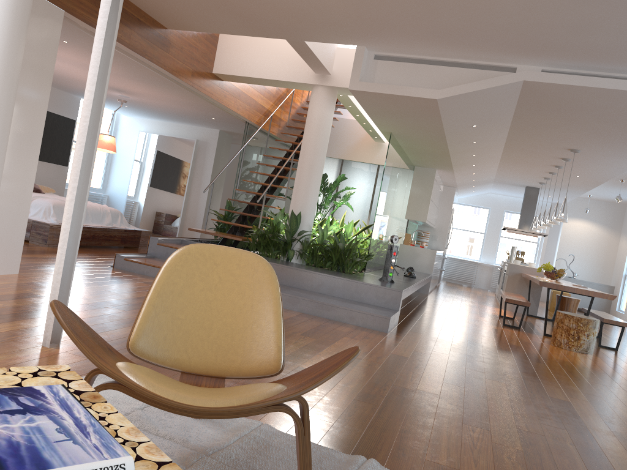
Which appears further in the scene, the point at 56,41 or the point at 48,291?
the point at 56,41

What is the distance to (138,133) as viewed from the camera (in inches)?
438

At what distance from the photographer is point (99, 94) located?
2903mm

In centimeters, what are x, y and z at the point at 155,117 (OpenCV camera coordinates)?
(-310, -230, 1063)

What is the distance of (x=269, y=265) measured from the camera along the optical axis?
85.6 inches

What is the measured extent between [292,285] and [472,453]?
373 centimetres

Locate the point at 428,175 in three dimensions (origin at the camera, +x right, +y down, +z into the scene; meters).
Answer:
(2.10, -1.08, 9.92)

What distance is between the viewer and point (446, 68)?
5.27 meters

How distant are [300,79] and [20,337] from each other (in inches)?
188

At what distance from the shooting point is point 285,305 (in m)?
5.42

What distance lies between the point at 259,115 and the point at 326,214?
230cm

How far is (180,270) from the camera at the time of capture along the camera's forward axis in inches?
81.9

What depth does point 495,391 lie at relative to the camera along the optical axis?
368 centimetres

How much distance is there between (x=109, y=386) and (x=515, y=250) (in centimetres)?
1099

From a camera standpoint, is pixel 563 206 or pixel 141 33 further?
pixel 563 206

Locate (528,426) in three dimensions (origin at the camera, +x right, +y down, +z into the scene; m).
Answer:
(1.20, 1.07, 3.02)

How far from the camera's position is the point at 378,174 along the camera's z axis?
10848 mm

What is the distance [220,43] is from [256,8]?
7.52ft

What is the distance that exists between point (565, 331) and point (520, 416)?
3.47 m

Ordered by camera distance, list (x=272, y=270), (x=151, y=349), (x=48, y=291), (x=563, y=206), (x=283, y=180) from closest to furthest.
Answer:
1. (x=151, y=349)
2. (x=272, y=270)
3. (x=48, y=291)
4. (x=563, y=206)
5. (x=283, y=180)

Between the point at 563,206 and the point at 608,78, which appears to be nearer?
the point at 608,78

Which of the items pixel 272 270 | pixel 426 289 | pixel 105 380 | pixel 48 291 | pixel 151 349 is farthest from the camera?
pixel 426 289

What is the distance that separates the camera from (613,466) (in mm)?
2640
